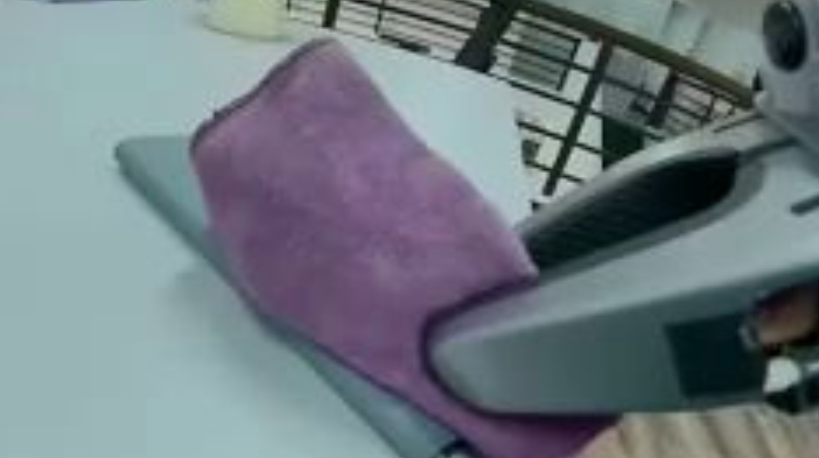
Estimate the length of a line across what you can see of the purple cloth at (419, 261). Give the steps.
Real size: about 6.0 cm
Edges: (327, 349), (484, 200)
Apparent size = sqrt((484 - 327)^2 + (349 - 200)^2) = 216 px
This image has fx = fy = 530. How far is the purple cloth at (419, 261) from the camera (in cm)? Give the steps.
Distance = focal length * real size / apparent size = 530 * 6.0 / 216 = 14.7 cm
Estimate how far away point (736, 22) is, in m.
4.639
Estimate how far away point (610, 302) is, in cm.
10.1
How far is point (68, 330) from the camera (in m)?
0.151
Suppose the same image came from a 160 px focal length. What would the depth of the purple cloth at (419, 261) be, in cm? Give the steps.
Distance = focal length * real size / apparent size = 160 * 6.0 / 216 = 4.4 cm
